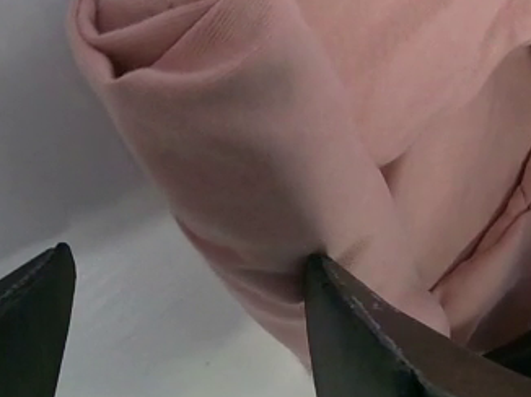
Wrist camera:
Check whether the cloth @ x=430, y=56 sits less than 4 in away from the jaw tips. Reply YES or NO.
YES
